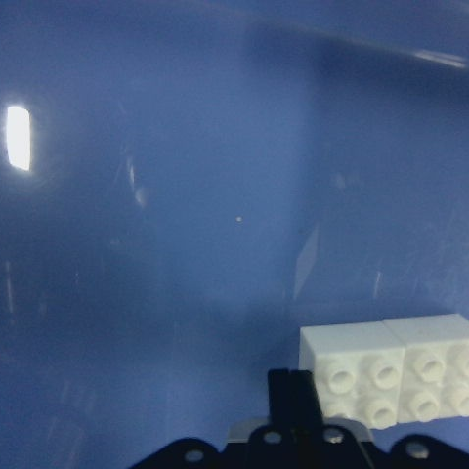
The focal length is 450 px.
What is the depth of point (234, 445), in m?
0.118
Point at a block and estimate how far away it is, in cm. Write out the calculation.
Pixel: (354, 361)
Edges: (312, 372), (402, 376)
Span in pixels = √((402 − 312)² + (376 − 372)²) = 90 px
Real span ≈ 3.1 cm
Depth = focal length × real span / span in pixels = 450 × 3.1 / 90 = 15.5 cm
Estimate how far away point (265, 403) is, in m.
0.174
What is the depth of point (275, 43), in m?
0.138
